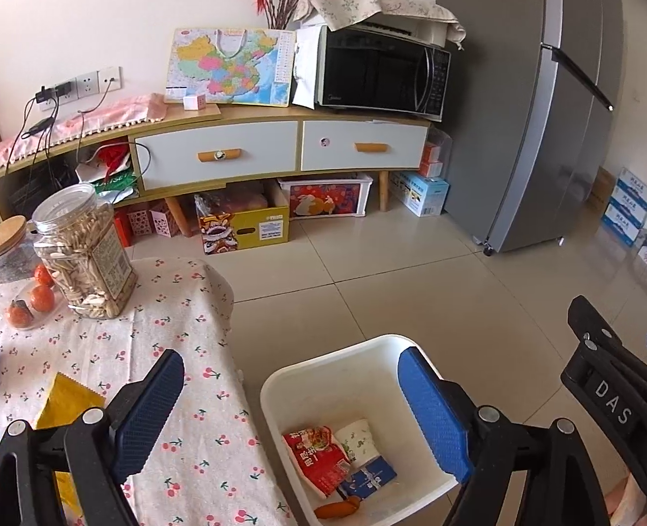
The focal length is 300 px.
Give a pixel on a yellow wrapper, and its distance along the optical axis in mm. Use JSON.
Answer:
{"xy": [66, 399], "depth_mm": 189}

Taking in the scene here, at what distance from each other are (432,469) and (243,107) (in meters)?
1.036

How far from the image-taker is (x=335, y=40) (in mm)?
654

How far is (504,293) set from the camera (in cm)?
91.5

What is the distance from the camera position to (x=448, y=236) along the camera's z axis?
3.715ft

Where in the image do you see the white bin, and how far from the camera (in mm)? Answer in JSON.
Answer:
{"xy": [277, 386], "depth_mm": 343}

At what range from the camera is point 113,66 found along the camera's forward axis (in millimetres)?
680

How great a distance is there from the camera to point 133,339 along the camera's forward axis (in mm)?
287

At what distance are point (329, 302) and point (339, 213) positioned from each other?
17.42 inches

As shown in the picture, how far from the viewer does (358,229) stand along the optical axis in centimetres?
109.6

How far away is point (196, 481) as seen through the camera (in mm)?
193

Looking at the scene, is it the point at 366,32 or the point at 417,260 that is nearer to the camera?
the point at 366,32

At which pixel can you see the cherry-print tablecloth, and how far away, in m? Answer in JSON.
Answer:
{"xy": [199, 390], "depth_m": 0.265}

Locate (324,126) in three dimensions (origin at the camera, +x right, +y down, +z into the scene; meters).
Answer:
(0.010, -0.416, 0.862)

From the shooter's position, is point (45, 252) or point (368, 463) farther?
point (368, 463)

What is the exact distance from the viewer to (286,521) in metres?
0.181

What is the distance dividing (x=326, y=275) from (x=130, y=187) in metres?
0.627

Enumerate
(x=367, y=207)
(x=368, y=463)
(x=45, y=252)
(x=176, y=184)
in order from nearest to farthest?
(x=45, y=252), (x=368, y=463), (x=176, y=184), (x=367, y=207)

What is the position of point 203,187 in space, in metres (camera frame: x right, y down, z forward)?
(-0.353, -0.230, 0.839)

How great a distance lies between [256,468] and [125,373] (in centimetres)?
16.9
